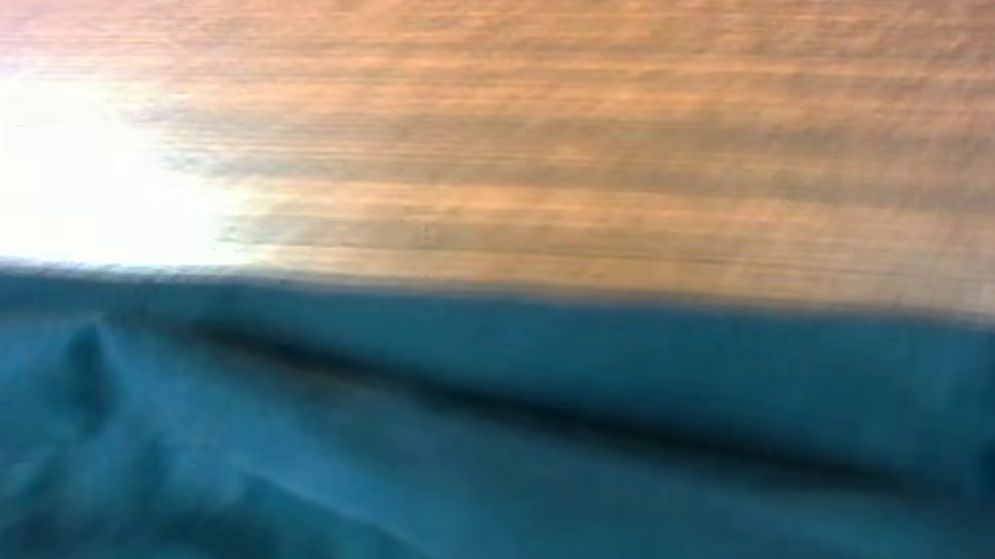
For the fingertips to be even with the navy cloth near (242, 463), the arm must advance 0.022 m.
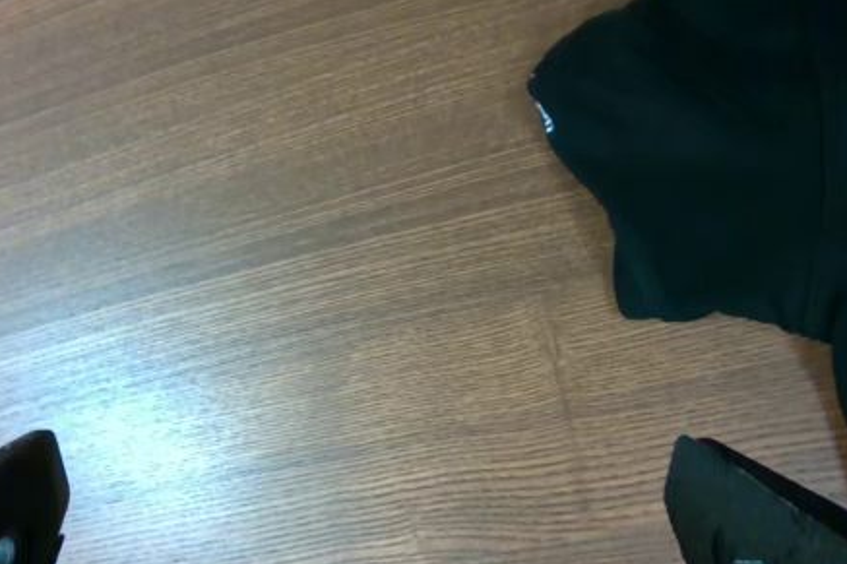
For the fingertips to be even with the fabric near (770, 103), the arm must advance 0.187 m.
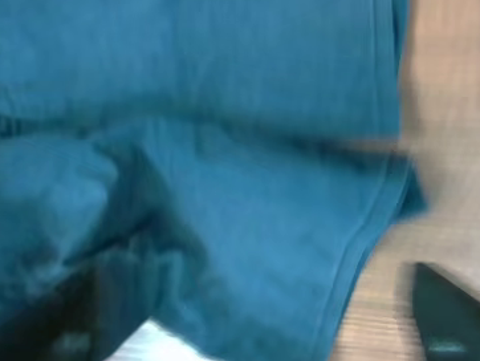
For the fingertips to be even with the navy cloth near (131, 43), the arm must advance 0.256 m.
